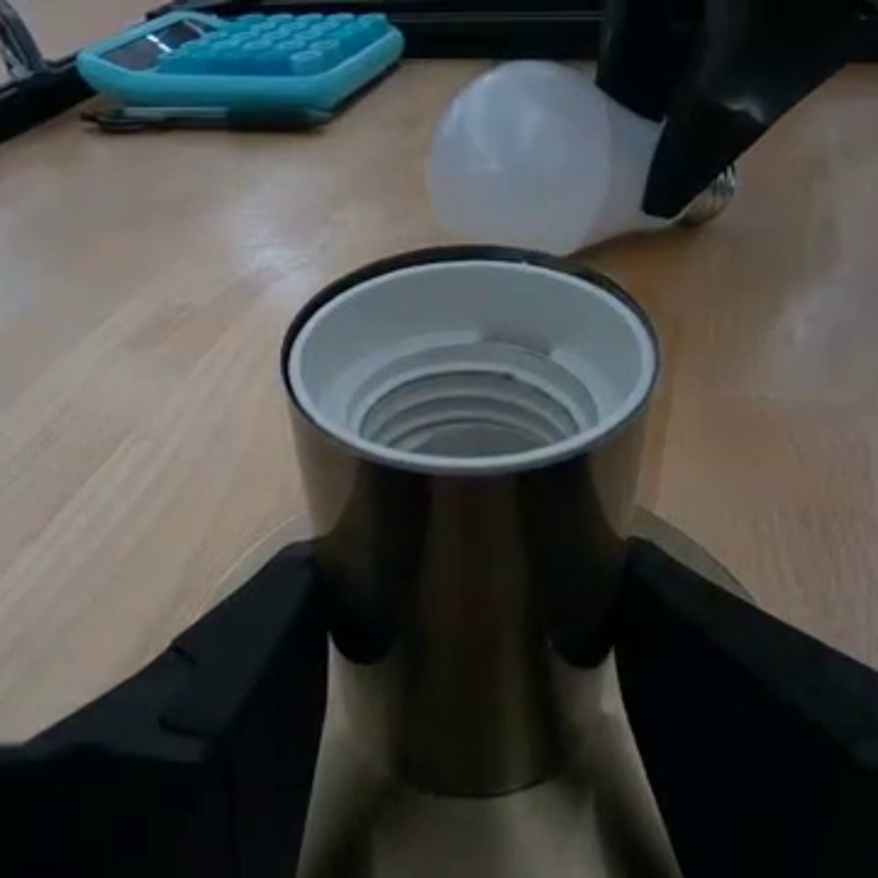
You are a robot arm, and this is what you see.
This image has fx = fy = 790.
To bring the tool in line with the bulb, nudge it right.
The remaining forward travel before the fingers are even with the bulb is 0.149 metres.
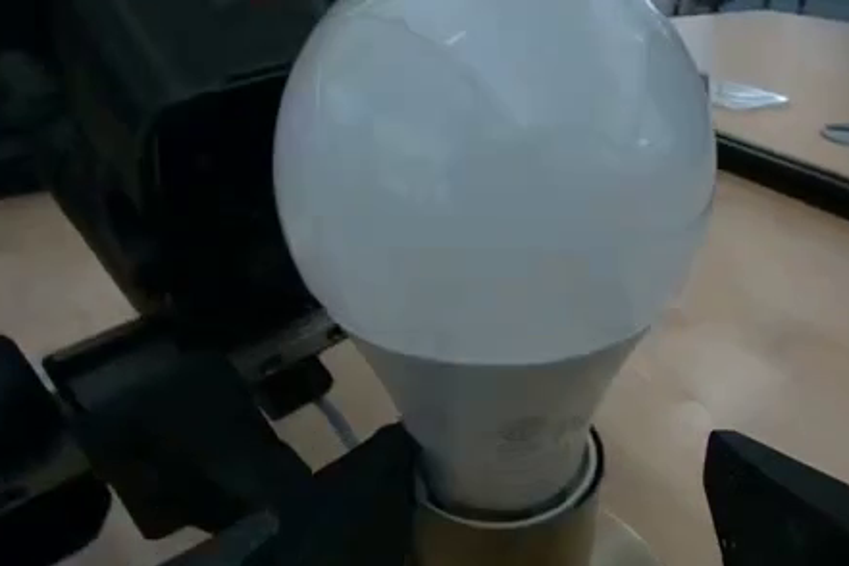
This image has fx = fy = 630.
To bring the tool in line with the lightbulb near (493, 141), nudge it left.
